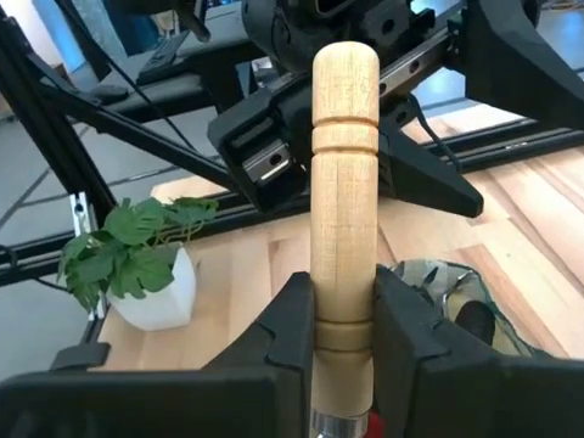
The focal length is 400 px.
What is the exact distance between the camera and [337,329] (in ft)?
0.317

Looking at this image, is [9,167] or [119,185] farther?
[9,167]

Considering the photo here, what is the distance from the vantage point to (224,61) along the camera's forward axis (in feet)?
2.850

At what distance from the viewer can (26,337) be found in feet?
5.335

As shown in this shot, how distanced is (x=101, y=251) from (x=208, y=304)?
0.132 m

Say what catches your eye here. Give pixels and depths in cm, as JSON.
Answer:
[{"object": "wooden-handled rake", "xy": [344, 183], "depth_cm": 9.7}]

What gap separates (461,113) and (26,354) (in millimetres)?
1758

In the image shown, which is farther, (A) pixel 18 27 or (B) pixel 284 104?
(A) pixel 18 27

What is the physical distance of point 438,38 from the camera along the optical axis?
7.65 inches

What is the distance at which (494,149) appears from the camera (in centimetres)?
51.9

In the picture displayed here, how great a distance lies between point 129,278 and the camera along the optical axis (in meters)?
0.335

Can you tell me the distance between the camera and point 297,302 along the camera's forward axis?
0.269 ft

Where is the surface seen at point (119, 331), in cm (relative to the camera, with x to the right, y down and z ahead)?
(-18.7, 12.3, 42.9)

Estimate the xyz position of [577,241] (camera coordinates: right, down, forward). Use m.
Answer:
(0.285, 0.023, 0.386)

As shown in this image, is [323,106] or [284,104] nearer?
[323,106]

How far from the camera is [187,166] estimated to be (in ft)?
1.560

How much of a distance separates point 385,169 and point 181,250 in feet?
0.986

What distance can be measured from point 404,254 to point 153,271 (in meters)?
0.256
